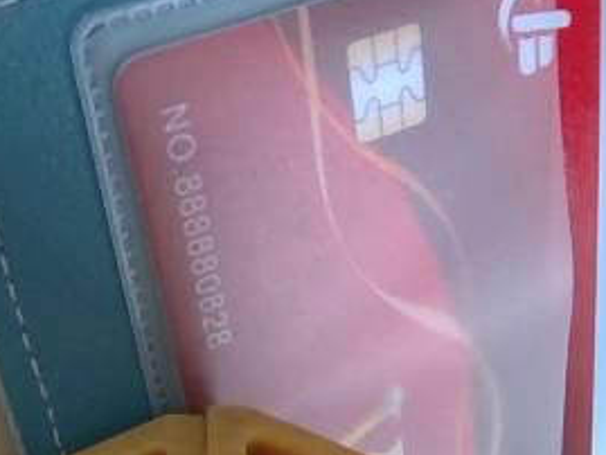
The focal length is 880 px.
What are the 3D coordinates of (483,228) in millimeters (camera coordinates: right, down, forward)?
(20, 0, 102)

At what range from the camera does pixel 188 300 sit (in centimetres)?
8.7

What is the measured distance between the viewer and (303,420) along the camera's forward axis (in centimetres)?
10.1

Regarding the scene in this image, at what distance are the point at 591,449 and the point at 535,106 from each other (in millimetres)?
57

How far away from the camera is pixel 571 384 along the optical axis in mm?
122

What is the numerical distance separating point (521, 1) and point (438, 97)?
1.3 centimetres

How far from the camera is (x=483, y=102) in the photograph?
9.4 cm

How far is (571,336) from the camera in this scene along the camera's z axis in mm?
118

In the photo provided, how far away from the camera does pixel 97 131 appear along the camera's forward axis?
77 millimetres

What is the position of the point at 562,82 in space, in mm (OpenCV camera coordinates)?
(28, -16, 98)

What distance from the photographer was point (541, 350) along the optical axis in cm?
11.6

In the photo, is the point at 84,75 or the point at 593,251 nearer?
the point at 84,75

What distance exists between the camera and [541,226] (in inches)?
4.19

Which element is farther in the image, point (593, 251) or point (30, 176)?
point (593, 251)

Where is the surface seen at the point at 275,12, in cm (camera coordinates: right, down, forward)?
(-0.2, -2.0, 8.0)

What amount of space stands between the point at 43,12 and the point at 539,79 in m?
0.05

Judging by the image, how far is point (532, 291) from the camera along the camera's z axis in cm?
11.1
